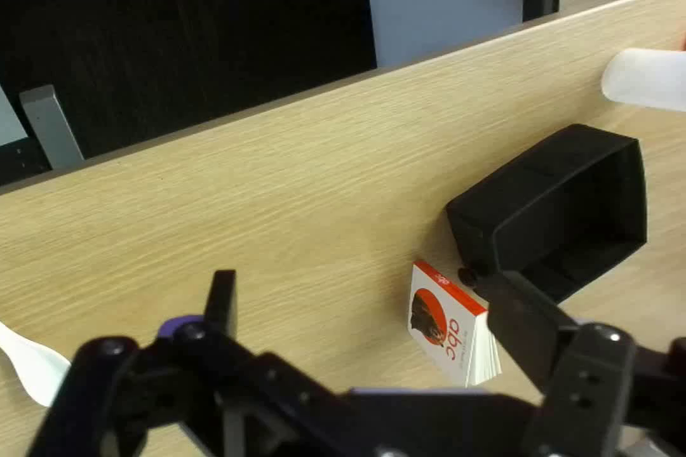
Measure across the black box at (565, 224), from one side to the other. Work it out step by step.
Real size ≈ 15.9 cm
Opposite edges: (519, 155), (599, 275)
Size in the image = sqrt((599 - 519)^2 + (275 - 155)^2) = 144 px
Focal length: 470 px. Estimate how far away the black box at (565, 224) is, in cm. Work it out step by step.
Distance from the camera = focal length * real size / size in the image = 470 * 15.9 / 144 = 51.9 cm
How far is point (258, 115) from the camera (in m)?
0.389
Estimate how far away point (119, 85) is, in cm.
111.2
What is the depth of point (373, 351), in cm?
53.9
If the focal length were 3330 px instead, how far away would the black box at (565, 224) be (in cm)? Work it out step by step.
Distance from the camera = focal length * real size / size in the image = 3330 * 15.9 / 144 = 367.7 cm
